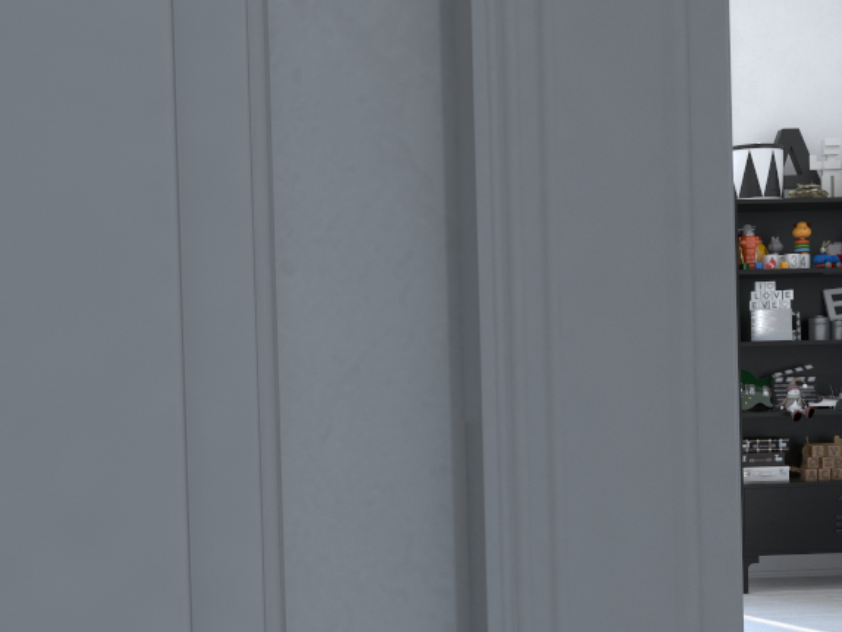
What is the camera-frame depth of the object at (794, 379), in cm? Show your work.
Edges: (772, 399), (819, 399)
Real size across the line of sight ~ 21.3 cm
Size in the image = 819 - 772 = 47 px
Focal length ~ 1300 px
Distance from the camera = focal length * real size / size in the image = 1300 * 21.3 / 47 = 589.1 cm
